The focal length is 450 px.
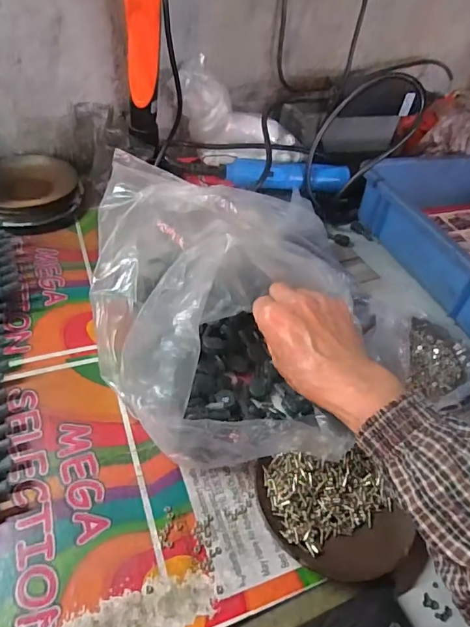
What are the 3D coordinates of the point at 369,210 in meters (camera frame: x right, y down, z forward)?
(0.174, -0.133, 0.576)

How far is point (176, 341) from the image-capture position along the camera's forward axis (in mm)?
367

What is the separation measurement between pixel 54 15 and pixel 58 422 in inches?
17.11

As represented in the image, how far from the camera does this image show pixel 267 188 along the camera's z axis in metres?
0.517

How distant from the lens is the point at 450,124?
0.650 metres

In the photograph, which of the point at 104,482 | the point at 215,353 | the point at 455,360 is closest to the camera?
the point at 104,482

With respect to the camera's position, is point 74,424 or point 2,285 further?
point 2,285

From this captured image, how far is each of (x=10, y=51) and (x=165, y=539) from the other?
1.710 ft

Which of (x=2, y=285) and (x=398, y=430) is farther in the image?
(x=2, y=285)

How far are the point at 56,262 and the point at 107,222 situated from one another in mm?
96

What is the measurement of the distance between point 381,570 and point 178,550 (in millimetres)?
130

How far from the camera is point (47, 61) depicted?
51.3cm

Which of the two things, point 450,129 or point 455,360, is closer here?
point 455,360

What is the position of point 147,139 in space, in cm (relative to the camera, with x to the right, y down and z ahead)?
(-11.1, -22.0, 56.4)

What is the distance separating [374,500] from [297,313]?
0.146 metres

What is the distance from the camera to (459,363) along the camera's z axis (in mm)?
433

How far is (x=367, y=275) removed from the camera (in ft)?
1.779

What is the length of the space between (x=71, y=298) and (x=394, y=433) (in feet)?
1.063

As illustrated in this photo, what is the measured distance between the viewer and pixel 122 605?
267 mm

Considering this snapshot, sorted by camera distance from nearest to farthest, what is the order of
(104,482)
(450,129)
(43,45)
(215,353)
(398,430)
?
(398,430)
(104,482)
(215,353)
(43,45)
(450,129)

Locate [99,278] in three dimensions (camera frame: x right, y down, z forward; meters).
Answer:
(-0.121, -0.031, 0.396)

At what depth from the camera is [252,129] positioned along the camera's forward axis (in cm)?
57.3

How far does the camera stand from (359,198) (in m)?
0.602
